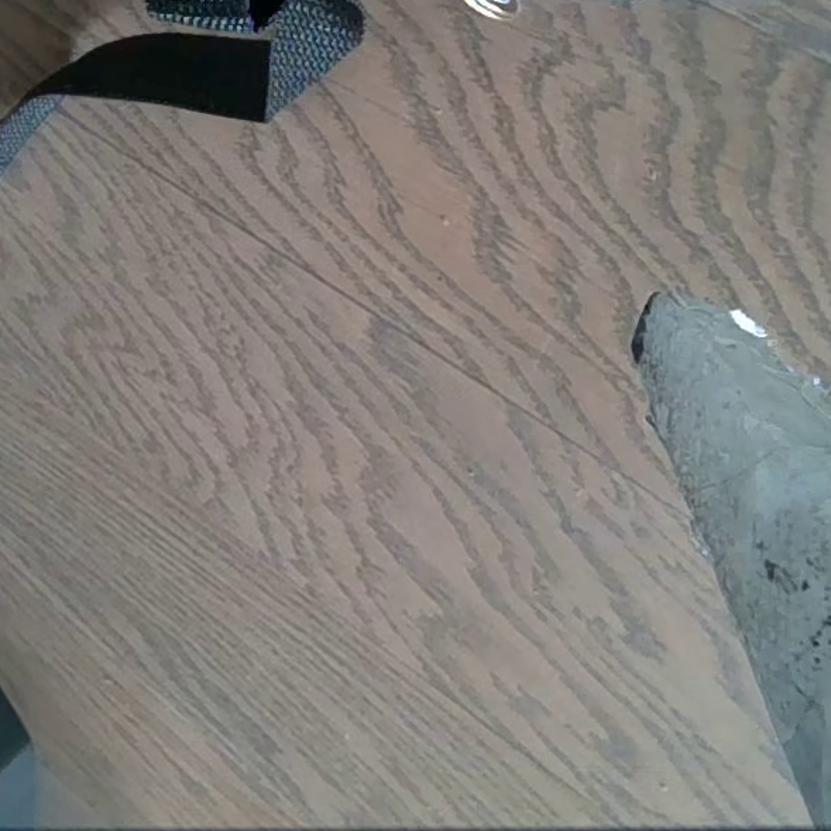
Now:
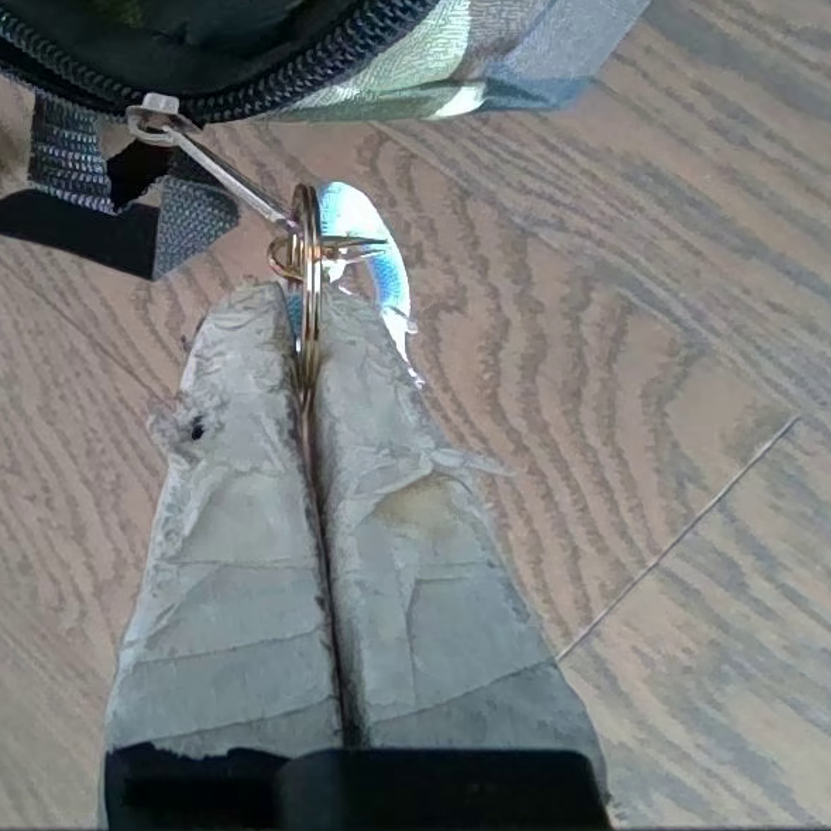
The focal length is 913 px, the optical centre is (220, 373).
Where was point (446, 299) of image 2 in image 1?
[600, 95]
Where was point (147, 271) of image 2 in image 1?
[259, 112]
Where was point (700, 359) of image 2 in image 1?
out of view
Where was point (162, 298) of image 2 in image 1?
[271, 142]
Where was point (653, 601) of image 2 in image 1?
out of view
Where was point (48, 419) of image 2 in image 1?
[159, 291]
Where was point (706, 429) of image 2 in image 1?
out of view
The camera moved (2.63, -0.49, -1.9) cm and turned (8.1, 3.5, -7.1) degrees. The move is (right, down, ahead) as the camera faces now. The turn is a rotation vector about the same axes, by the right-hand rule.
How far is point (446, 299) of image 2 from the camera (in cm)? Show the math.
In image 1: (600, 95)
Lens distortion: small
Without the rotation = (600, 95) rotated by (-8.1, -3.5, 7.1) degrees = (548, 278)
Parallax in x = 548 − 446 = 102 px
Pixels from centre = 548 − 220 = 328 px
Depth = (focal length × move right − pixels from centre × move ahead) ÷ parallax = (913 × 2.63 − 328 × (-1.9)) ÷ 102 = (2401.19 − (-623.2)) ÷ 102 = 3024.39 ÷ 102 = 29.7 cm
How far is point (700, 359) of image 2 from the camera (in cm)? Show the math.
In image 1: out of view, so can't triangulate
Depth ≈ 25.6 cm
